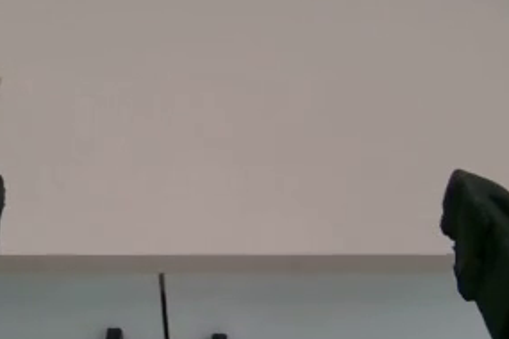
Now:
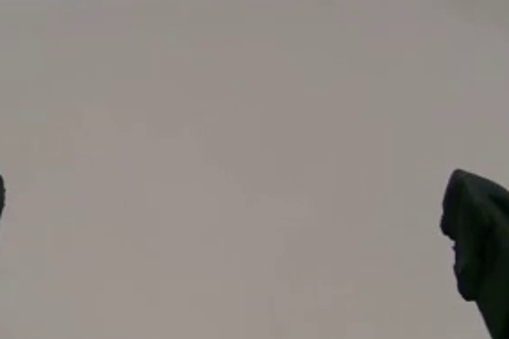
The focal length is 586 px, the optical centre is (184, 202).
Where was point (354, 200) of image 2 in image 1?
[334, 116]
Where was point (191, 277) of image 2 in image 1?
[195, 169]
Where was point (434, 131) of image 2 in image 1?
[406, 66]
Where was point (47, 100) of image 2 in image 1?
[68, 45]
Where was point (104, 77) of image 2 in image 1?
[117, 28]
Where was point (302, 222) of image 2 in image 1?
[290, 131]
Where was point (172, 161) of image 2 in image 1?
[178, 89]
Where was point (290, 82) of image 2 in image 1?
[281, 31]
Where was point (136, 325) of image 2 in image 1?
[149, 202]
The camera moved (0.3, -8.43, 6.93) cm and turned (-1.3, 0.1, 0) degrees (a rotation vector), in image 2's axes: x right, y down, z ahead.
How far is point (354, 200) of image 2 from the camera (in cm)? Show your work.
In image 1: (334, 116)
Lens distortion: small
With the camera's turn undone = (334, 116) rotated by (1.3, -0.1, 0) degrees = (333, 102)
Parallax in y = 102 - 200 = -98 px
Pixels from centre = 102 - 202 = -100 px
Depth = (focal length · move down - pixels from centre · move ahead) / parallax = (586 · (-8.43) - (-100) · 6.93) / (-98) = (-4939.98 - (-693)) / (-98) = -4246.98 / (-98) = 43.3 cm
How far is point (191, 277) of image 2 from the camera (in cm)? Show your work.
In image 1: (195, 169)
Lens distortion: small
With the camera's turn undone = (195, 169) rotated by (1.3, -0.1, 0) degrees = (194, 156)
Parallax in y = 156 - 277 = -121 px
Pixels from centre = 156 - 202 = -46 px
Depth = (focal length · move down - pixels from centre · move ahead) / parallax = (586 · (-8.43) - (-46) · 6.93) / (-121) = (-4939.98 - (-318.78)) / (-121) = -4621.2 / (-121) = 38.2 cm
